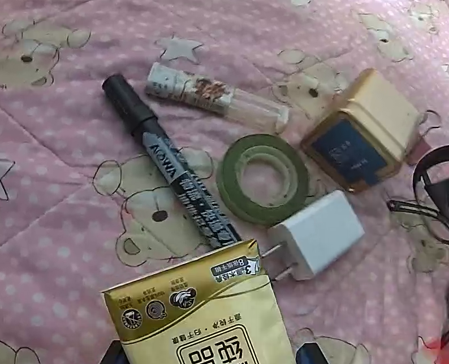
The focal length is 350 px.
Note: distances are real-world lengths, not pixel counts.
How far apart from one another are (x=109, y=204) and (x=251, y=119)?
3.62 inches

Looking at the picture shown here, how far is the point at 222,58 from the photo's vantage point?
20.8cm

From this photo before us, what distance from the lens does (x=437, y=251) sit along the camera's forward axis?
214 millimetres

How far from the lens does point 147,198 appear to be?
16.4cm

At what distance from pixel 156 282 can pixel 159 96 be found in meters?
0.12

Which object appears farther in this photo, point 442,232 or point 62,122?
point 442,232

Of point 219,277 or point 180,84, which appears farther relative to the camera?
point 180,84

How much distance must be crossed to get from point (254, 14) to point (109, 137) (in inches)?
5.70

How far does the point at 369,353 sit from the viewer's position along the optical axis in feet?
0.56

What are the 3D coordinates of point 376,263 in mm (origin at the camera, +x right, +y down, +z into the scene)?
(93, 46, 192)

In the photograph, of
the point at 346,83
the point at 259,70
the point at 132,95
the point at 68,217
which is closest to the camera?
the point at 68,217

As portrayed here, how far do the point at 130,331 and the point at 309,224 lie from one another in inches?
4.05

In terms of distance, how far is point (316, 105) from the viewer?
219 millimetres

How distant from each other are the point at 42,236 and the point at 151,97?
0.303 ft

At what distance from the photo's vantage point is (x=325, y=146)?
192 millimetres

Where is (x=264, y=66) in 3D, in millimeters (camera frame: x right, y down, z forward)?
(25, -76, 216)

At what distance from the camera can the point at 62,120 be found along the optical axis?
6.49 inches

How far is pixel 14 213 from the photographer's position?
0.465 feet

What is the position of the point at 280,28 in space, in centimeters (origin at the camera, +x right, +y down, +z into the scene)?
(4.1, -11.5, 23.7)

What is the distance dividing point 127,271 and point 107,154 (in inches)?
2.30

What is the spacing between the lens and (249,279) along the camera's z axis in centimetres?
10.5

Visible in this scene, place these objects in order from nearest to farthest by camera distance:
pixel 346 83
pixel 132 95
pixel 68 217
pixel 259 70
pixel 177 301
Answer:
pixel 177 301, pixel 68 217, pixel 132 95, pixel 259 70, pixel 346 83

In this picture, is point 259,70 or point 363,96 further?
point 259,70
